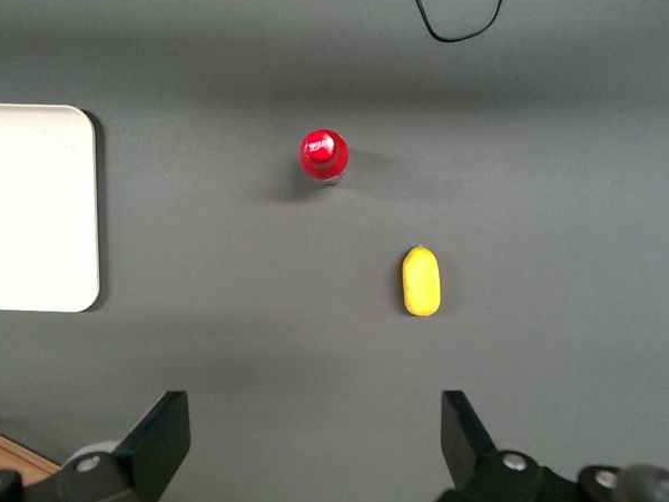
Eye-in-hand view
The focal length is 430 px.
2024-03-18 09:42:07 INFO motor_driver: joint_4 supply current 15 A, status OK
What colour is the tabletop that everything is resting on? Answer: The tabletop is grey.
How far from the bottle @ (325, 158) is the point at (540, 387)? Report lengths in mm. Answer: Approximately 441 millimetres.
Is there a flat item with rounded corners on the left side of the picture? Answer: Yes, there is a flat, pale item with rounded corners on the left.
I need to know if the bottle @ (325, 158) is closer than 800 millimetres to the camera. Answer: Yes.
Along the viewing direction, how far away is the point at (645, 465)? Report lengths in mm. Answer: It's about 592 millimetres away.
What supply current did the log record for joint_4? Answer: 15 A
Estimate depth: the point at (668, 277). Report lengths in mm. Answer: Approximately 566 millimetres.
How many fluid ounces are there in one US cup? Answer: 8 fluid ounces
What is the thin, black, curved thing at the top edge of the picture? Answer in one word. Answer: Cable
